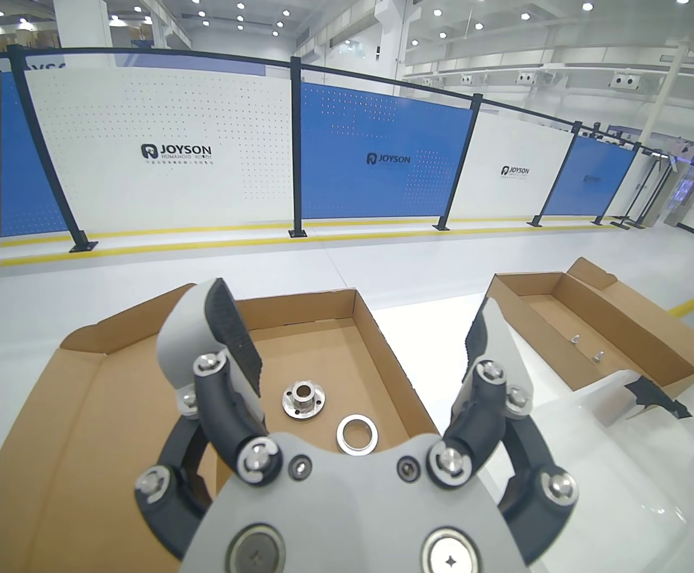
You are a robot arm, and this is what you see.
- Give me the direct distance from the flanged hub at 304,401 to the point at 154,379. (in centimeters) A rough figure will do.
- 21 cm.
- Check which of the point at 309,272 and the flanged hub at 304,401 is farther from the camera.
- The point at 309,272.
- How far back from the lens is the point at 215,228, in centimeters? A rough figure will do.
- 192 cm.
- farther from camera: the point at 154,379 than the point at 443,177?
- No.
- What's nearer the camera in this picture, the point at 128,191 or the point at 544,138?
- The point at 128,191.
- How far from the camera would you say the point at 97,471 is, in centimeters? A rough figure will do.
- 25 cm.
